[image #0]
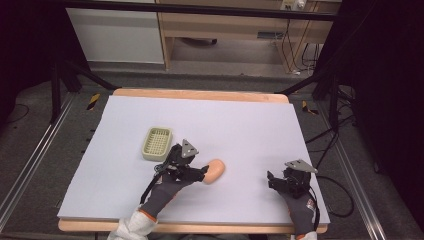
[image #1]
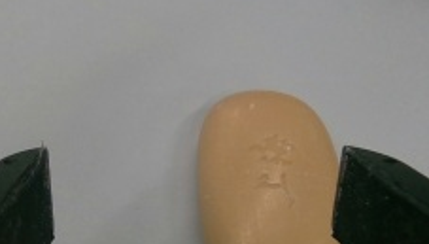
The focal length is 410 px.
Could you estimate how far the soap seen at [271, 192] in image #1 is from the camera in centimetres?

By my estimate, the soap seen at [271, 192] in image #1 is 15.8 centimeters from the camera.

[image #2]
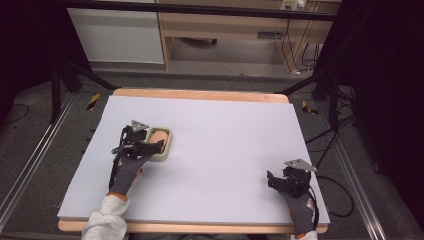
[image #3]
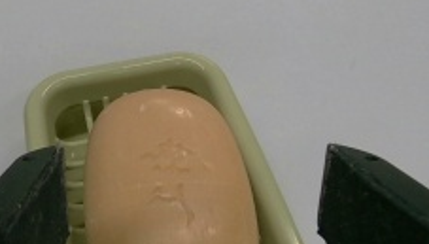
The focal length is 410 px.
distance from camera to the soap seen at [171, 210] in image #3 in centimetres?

Looking through the camera, the soap seen at [171, 210] in image #3 is about 12.2 centimeters away.

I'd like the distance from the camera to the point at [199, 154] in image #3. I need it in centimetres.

By my estimate, the point at [199, 154] in image #3 is 13.7 centimeters from the camera.

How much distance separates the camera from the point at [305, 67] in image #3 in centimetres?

Looking through the camera, the point at [305, 67] in image #3 is about 23.4 centimeters away.

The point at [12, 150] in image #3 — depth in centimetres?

The range from the camera to the point at [12, 150] in image #3 is 17.7 centimeters.

